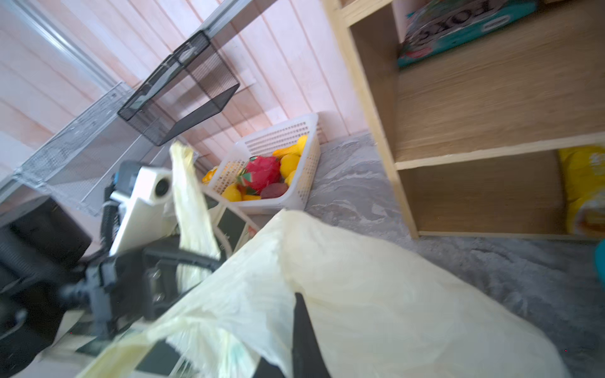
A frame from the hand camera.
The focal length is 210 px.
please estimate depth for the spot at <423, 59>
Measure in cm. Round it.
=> Roughly 31cm from the viewpoint.
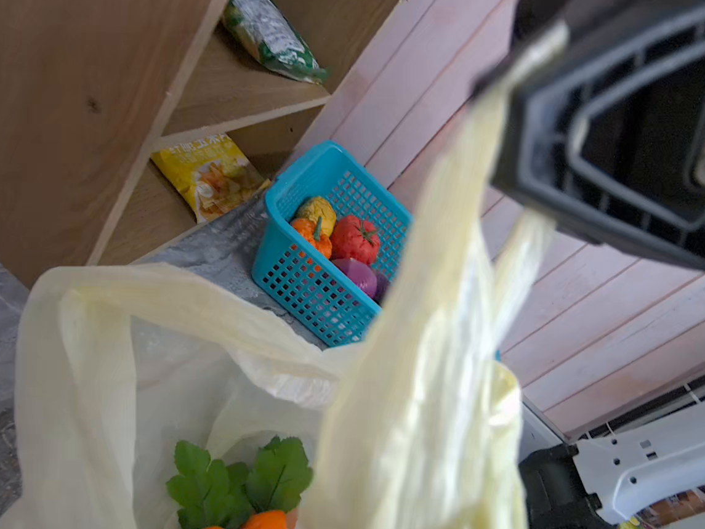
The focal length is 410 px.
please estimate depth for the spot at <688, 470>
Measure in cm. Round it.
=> Roughly 35cm from the viewpoint.
